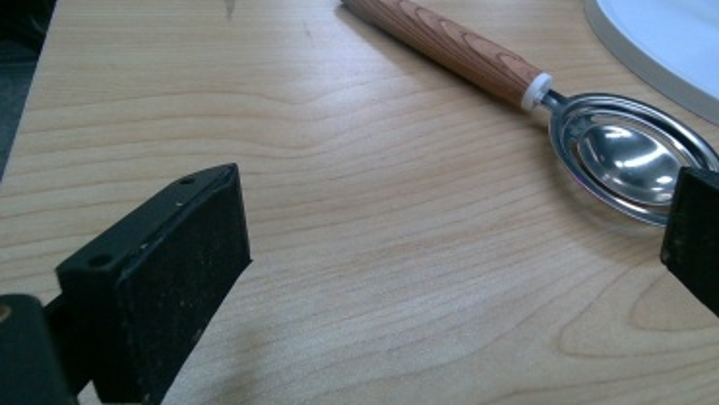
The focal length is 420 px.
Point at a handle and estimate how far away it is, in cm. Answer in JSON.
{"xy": [495, 68], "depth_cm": 18.0}
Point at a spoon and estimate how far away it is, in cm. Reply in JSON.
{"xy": [623, 146], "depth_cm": 16.8}
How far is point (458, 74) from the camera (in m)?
0.20
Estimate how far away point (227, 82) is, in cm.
17.0
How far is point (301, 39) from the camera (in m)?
0.20
